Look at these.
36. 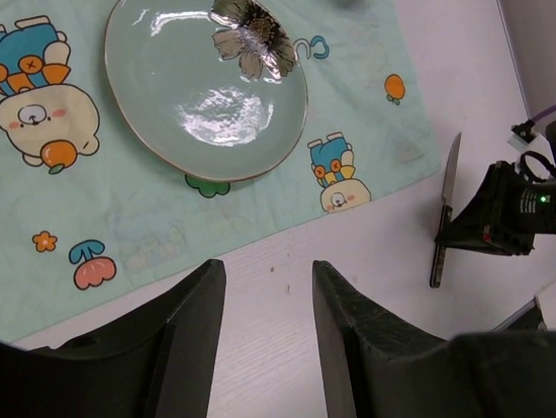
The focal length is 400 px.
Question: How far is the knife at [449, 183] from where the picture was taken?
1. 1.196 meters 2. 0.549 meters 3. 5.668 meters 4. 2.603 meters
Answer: 2.

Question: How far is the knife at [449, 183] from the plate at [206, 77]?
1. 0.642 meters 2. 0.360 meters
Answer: 2.

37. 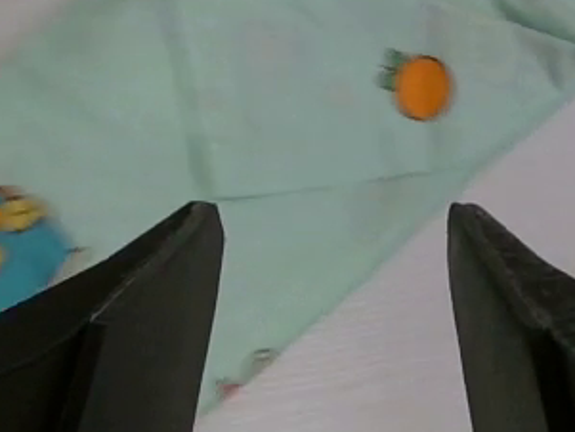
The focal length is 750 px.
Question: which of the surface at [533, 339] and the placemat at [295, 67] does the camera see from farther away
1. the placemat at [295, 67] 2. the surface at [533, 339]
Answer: 1.

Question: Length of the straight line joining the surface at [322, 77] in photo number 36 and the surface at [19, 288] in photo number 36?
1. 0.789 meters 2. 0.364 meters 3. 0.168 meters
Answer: 2.

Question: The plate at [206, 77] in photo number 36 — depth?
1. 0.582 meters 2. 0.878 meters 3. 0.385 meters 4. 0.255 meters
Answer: 3.

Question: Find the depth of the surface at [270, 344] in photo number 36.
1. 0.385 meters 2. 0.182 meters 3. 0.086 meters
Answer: 1.

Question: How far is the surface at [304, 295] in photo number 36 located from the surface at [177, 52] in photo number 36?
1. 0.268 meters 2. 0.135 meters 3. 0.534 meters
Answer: 1.

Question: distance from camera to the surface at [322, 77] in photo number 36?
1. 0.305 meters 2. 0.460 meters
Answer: 2.

